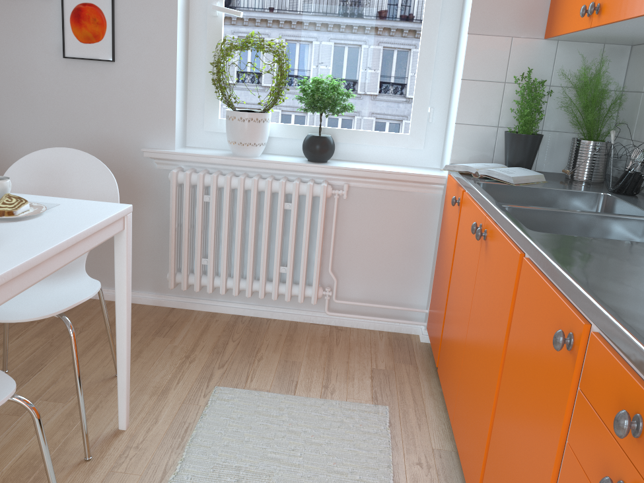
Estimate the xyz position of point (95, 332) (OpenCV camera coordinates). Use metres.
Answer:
(-1.03, 0.41, 2.63)

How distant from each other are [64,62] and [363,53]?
1413 mm

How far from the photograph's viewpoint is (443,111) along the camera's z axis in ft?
9.28

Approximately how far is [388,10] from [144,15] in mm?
1120

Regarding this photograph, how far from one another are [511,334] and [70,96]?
231 cm

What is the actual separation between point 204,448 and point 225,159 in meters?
1.35

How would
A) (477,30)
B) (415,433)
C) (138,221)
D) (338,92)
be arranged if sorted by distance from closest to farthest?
(415,433)
(477,30)
(338,92)
(138,221)

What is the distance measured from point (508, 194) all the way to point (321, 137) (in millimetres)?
922

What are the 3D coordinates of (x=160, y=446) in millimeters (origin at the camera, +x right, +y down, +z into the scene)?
(-522, 663, 1886)

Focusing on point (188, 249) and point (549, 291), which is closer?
point (549, 291)

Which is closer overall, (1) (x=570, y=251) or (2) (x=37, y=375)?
(1) (x=570, y=251)

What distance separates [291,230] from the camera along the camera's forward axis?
8.88 ft

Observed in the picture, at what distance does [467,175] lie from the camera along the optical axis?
2304mm

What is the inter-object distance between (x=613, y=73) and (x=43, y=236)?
229 cm

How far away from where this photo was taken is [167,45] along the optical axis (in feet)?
8.72

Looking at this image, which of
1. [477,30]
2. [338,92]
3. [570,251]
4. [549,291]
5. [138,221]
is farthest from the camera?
[138,221]

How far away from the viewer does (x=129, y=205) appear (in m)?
1.75

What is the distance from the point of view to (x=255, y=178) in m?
2.66

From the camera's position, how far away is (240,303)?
2958mm

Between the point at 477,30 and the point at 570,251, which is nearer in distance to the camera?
the point at 570,251

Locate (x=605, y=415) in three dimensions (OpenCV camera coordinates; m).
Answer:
(0.43, 0.26, 0.91)

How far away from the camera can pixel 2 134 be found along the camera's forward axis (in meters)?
2.82

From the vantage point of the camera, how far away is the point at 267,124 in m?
2.73
